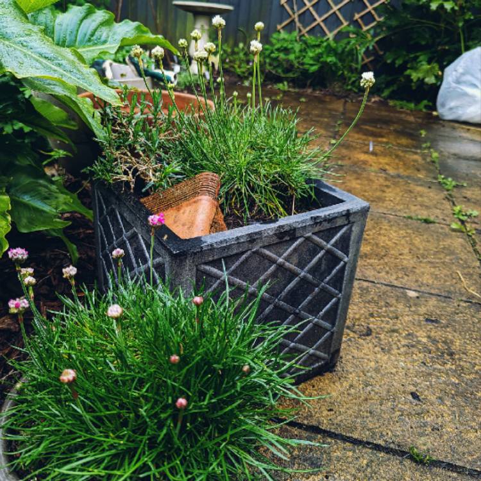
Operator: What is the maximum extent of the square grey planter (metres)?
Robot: Probably 0.361 meters.
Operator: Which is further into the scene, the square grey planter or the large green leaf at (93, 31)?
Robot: The large green leaf is further away.
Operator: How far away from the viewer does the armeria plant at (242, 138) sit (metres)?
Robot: That's 1.166 meters.
